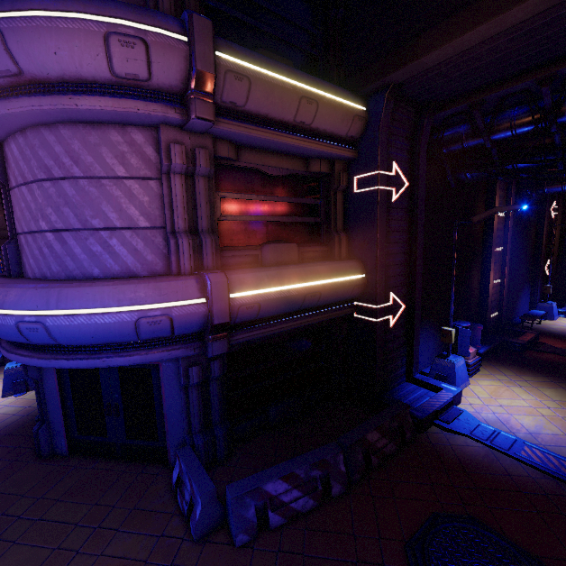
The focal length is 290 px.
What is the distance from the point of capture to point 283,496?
557 centimetres

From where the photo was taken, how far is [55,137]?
5.55 meters

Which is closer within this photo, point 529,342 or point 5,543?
point 5,543

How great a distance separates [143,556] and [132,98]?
26.3 feet

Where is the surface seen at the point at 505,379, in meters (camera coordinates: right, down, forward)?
(8.20, 3.57, 10.67)

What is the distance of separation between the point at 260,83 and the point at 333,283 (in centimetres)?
495

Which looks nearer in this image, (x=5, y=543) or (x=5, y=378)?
(x=5, y=543)

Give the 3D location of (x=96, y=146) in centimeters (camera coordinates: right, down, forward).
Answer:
(-363, -266, 561)

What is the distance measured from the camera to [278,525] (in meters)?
5.46

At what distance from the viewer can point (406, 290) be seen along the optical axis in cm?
985

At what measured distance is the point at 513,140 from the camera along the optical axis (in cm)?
922

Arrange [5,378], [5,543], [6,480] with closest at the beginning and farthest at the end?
[5,543] → [6,480] → [5,378]

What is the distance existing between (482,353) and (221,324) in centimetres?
1098

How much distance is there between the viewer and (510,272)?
16.6 metres

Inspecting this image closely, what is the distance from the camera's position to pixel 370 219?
839cm

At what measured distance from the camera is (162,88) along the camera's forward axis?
17.4ft

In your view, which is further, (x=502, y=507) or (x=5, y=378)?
(x=5, y=378)

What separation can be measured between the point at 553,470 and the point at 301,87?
408 inches

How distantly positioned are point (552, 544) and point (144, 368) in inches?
336

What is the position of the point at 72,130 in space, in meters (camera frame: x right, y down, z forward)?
(-4.02, -2.92, 5.50)

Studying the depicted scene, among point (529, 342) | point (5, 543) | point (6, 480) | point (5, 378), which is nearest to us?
point (5, 543)

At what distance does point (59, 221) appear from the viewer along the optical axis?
19.0 ft

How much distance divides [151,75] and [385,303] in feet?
26.7
